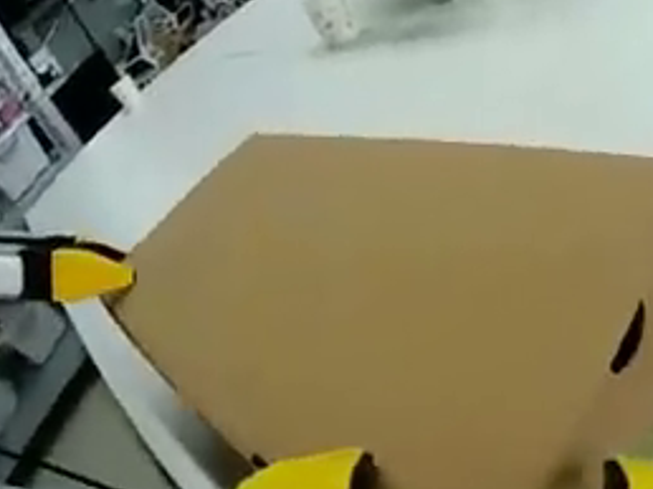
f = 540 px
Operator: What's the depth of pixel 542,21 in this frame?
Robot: 47.3 cm
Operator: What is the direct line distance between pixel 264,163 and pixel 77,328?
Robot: 41.5 cm
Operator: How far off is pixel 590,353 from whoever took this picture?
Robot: 10.9 cm
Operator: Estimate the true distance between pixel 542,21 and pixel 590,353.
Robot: 46.8 cm
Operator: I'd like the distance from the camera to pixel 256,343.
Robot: 17.9 cm
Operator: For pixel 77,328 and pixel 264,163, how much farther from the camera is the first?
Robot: 29.2 cm
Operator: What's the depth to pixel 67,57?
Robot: 557.9 cm
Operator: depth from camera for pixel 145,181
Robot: 77.8 cm
